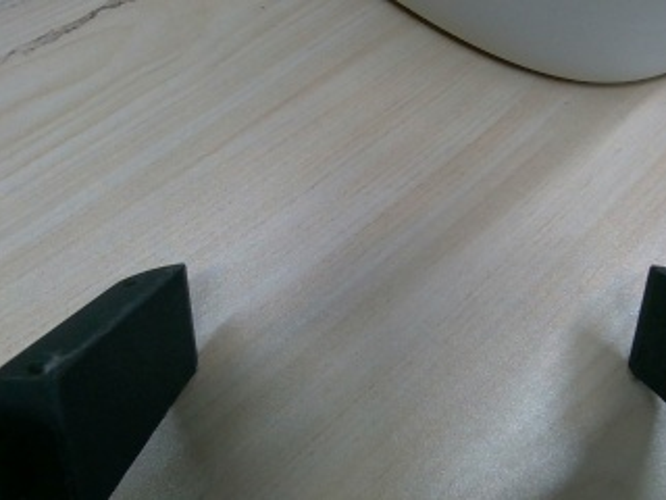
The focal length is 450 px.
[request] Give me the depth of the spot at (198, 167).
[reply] 12.5cm.
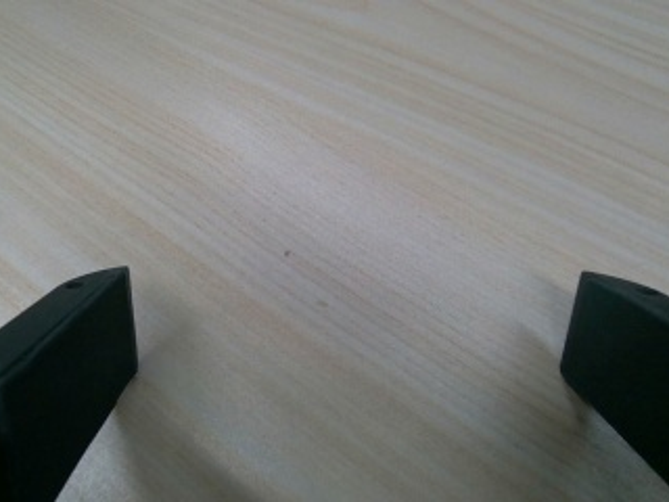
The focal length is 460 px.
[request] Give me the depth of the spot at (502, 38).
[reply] 15.1cm.
